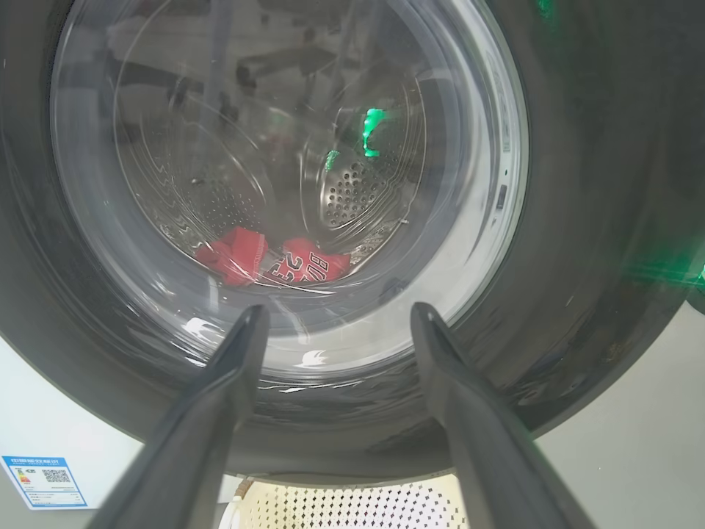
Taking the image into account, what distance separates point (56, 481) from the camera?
39.0cm

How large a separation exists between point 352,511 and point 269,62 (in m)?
0.539

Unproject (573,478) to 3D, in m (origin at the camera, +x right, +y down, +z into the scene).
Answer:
(0.387, 0.376, 0.605)

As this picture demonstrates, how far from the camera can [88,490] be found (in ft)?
1.330

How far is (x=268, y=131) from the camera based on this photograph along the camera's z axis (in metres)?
0.328

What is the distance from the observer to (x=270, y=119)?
0.324 m

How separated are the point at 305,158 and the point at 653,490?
2.675 ft

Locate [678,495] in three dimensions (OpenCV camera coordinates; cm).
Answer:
(58.6, 41.3, 60.5)

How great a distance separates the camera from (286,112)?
0.321m

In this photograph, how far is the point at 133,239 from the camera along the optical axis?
0.968ft

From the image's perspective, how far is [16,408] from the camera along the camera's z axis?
33.2 centimetres

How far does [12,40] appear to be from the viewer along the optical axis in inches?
8.04

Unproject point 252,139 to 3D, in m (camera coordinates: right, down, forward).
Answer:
(-0.092, -0.114, 0.330)

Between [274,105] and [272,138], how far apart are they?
28 mm

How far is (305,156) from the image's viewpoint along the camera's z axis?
343mm
